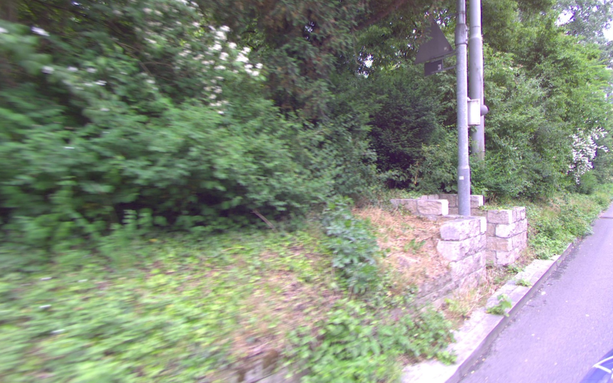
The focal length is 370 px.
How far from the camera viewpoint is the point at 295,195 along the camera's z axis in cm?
381

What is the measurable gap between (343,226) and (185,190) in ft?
6.52

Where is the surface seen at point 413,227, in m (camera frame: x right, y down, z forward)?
(1.48, 0.48, 5.06)

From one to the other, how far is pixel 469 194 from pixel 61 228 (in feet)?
20.3

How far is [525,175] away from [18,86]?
1113cm

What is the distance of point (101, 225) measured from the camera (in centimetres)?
287

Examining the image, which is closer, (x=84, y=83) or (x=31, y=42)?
(x=31, y=42)

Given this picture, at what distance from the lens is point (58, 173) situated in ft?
7.98

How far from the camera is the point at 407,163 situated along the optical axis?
741 centimetres

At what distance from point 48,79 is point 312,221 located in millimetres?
2795

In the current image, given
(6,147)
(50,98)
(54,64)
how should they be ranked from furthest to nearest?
(50,98) > (54,64) > (6,147)

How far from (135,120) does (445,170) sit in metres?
5.97

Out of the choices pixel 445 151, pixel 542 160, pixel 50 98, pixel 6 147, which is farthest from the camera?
pixel 542 160

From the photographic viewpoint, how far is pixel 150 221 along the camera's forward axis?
2721 millimetres

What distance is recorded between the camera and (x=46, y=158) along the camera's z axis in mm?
2199

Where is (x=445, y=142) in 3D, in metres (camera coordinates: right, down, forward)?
(2.83, -0.96, 7.42)

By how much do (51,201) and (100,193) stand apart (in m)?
0.31

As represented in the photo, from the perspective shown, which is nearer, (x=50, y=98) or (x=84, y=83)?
(x=84, y=83)

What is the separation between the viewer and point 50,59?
286cm

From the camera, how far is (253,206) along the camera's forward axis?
3.78 metres

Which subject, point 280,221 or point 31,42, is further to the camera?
point 280,221

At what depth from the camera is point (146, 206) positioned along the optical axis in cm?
311

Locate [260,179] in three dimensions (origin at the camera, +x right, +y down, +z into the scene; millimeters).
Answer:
(-430, -113, 3457)
